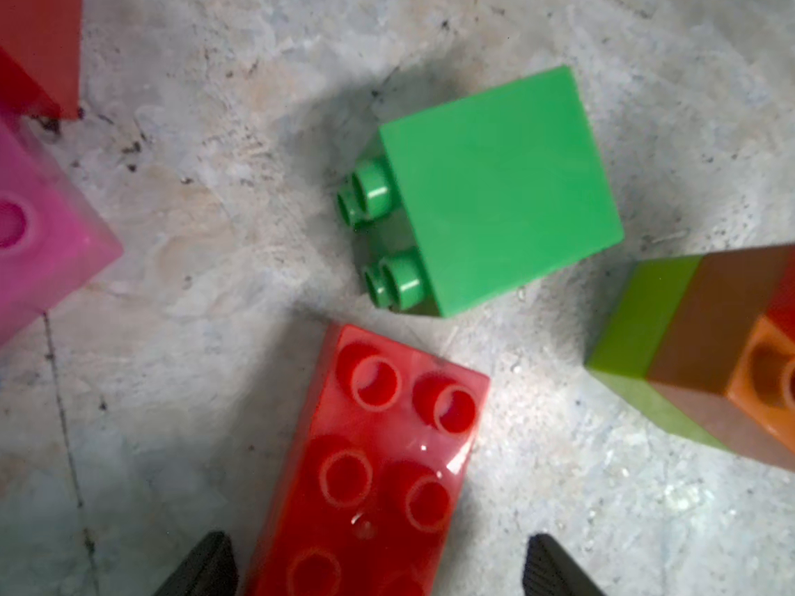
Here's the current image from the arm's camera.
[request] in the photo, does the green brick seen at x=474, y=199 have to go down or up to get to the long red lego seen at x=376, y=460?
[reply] Down
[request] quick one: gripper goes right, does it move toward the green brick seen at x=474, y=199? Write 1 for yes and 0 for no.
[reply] 1
